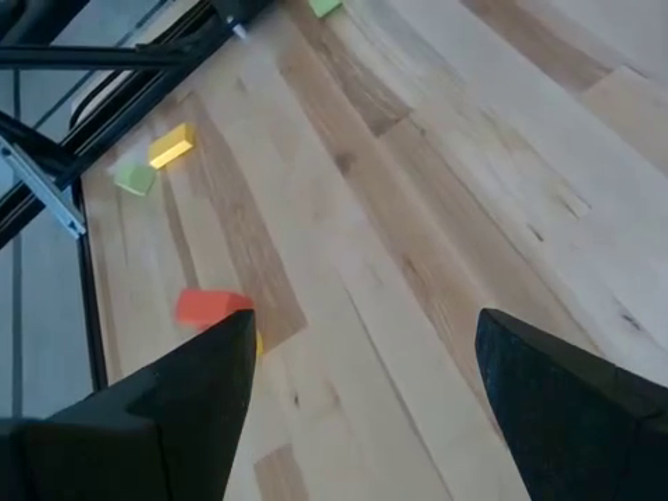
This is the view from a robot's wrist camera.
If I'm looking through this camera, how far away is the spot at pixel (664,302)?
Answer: approx. 0.261 m
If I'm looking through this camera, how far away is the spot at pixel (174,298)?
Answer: approx. 0.459 m
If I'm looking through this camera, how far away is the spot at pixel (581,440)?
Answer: approx. 0.069 m
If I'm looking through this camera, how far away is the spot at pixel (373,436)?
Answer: approx. 0.314 m
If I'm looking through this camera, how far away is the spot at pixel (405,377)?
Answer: approx. 0.318 m
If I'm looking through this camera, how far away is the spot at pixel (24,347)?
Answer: approx. 1.999 m
